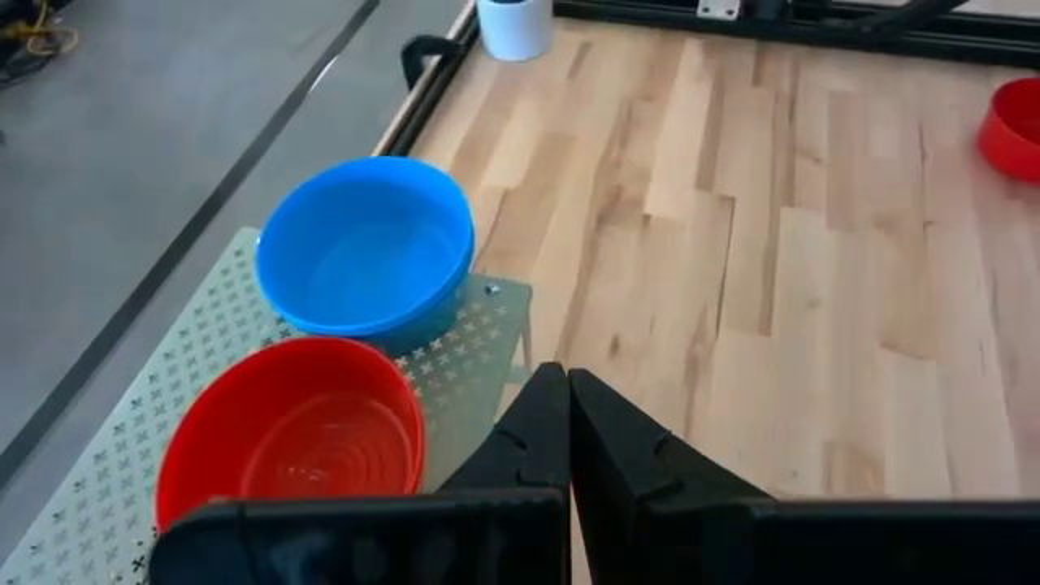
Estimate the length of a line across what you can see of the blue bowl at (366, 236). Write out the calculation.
True size ≈ 12.0 cm
Edges: (268, 221), (466, 273)
Size in the image = sqrt((466 - 268)^2 + (273 - 221)^2) = 205 px
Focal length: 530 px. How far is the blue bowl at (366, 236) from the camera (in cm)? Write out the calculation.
Depth = focal length * true size / size in the image = 530 * 12.0 / 205 = 31.0 cm
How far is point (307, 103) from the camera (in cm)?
208.1
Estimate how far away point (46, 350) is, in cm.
155.3
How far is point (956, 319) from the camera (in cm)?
45.4
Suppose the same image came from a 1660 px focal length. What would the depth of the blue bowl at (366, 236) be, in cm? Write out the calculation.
Depth = focal length * true size / size in the image = 1660 * 12.0 / 205 = 97.2 cm
